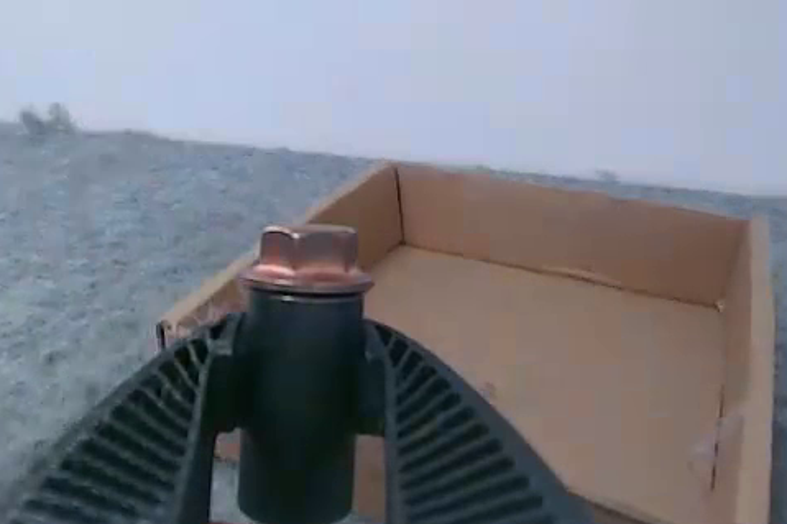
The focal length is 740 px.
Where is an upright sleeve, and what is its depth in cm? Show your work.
Pixel: (296, 418)
Endpoints: (234, 396), (360, 403)
Span in the image = √((360 - 234)² + (403 - 396)²) = 126 px
Real span ≈ 2.0 cm
Distance = focal length × real span / span in the image = 740 × 2.0 / 126 = 11.7 cm
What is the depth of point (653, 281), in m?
0.321
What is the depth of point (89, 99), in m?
0.552
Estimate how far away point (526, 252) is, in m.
0.343
